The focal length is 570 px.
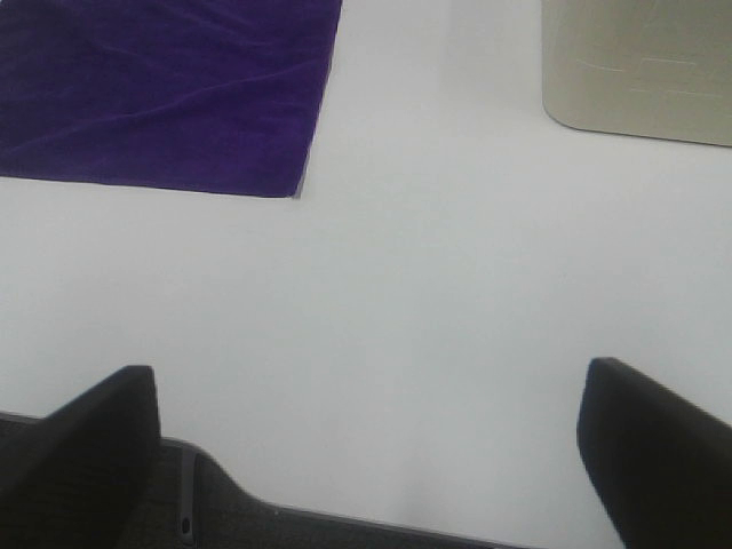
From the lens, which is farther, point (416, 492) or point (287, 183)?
point (287, 183)

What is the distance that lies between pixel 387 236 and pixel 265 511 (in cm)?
19.8

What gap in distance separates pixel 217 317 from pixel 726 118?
405mm

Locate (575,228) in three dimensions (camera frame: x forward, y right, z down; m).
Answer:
(0.422, 0.154, -0.020)

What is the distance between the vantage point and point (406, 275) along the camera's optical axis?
39.9cm

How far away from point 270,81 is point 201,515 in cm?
34.7

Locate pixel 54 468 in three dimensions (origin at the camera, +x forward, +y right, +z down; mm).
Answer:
(83, -45, 31)

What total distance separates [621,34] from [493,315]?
21.0 centimetres

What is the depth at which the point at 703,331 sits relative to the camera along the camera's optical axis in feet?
1.238

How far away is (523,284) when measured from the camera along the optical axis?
39.6 centimetres

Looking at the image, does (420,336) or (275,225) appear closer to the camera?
(420,336)

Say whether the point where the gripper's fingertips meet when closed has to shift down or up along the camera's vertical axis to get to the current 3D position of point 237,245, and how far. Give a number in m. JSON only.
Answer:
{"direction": "up", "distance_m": 0.038}

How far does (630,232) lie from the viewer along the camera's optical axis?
420 mm

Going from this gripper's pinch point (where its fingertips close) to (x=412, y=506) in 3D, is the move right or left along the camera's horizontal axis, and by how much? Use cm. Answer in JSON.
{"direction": "right", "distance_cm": 2.5}

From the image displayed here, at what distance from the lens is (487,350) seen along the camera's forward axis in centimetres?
36.8

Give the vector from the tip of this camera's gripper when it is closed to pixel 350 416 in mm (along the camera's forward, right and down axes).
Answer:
(224, -10, 66)

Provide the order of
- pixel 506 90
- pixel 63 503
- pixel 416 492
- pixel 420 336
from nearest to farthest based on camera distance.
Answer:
pixel 63 503 < pixel 416 492 < pixel 420 336 < pixel 506 90

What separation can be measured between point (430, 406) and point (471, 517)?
6.4cm

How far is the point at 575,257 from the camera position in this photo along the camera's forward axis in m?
0.408

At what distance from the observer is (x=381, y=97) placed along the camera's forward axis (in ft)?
1.634

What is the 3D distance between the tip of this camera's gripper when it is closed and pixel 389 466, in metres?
0.229

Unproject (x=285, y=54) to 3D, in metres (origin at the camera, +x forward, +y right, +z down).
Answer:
(0.522, -0.073, -0.182)

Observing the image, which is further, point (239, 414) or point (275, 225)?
point (275, 225)

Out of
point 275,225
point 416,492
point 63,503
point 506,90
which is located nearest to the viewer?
point 63,503

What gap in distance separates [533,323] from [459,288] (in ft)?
0.175

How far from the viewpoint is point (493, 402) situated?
1.149 feet

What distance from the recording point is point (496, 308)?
38.5 centimetres
